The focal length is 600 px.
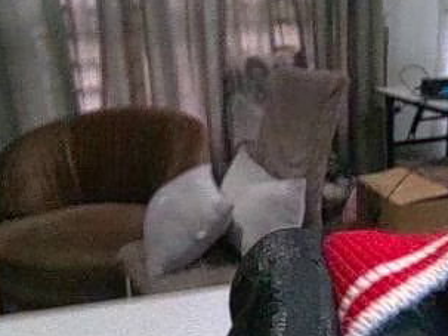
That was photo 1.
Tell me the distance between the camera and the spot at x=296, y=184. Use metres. Roughly 1.26m.
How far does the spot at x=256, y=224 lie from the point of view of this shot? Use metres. 1.23m from the camera.
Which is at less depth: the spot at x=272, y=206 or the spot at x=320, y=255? The spot at x=320, y=255, I think.
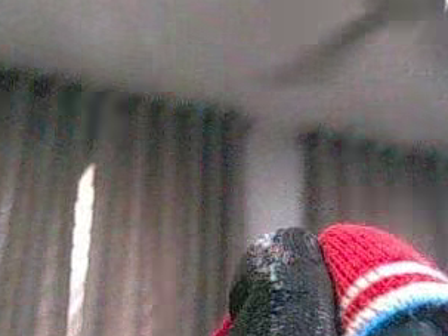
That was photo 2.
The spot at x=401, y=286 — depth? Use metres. It's 0.07m away.
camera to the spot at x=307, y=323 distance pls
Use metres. Close to 0.06m.
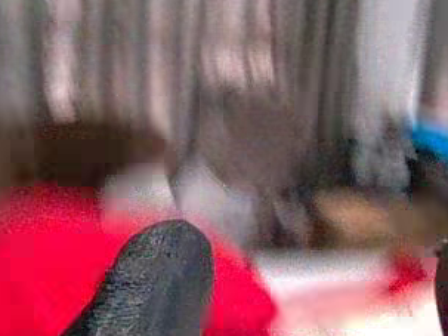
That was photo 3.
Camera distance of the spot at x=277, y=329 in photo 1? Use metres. It's roughly 0.06m from the lens.
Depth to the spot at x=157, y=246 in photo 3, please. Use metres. Roughly 0.09m from the viewpoint.
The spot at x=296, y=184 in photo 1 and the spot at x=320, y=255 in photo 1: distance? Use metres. Somewhere around 1.19m.
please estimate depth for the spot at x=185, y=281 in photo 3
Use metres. Estimated at 0.08m.
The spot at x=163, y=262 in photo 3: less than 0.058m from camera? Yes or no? No
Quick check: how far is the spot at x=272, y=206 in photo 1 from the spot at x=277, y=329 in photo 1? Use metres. About 1.18m, straight-line.
